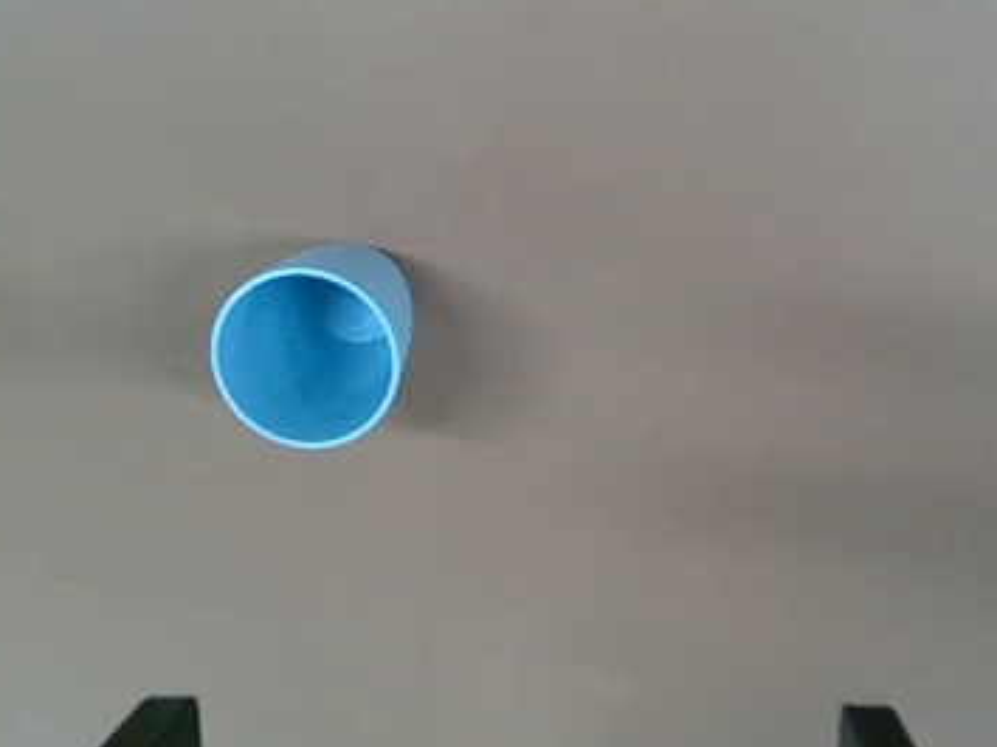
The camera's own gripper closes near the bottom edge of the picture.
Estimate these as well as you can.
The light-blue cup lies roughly 402 mm from the fingertips.
